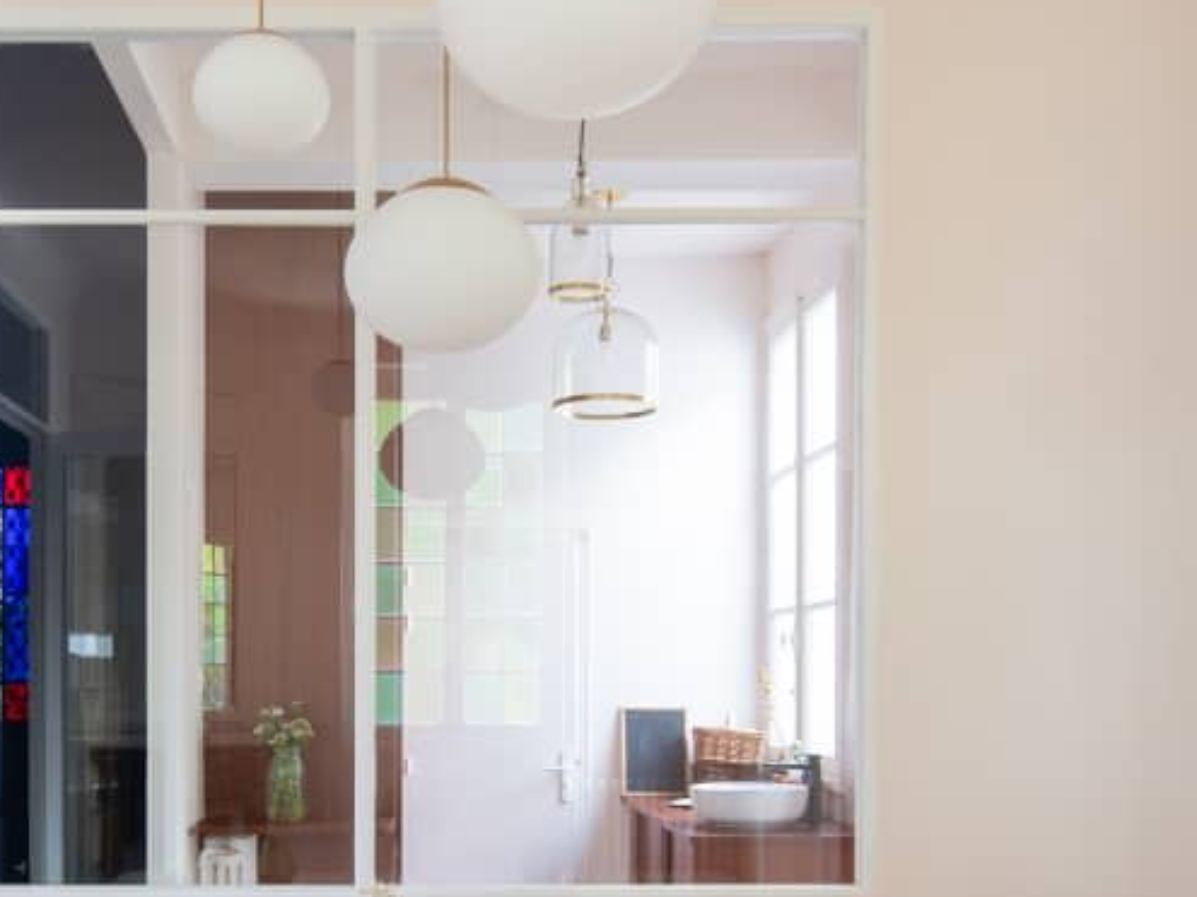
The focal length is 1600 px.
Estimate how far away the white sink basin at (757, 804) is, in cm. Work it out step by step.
Edge pixels: (691, 804), (809, 804)
True size ≈ 28.8 cm
Size in pixels = 809 - 691 = 118 px
Depth = focal length × true size / size in pixels = 1600 × 28.8 / 118 = 390.5 cm
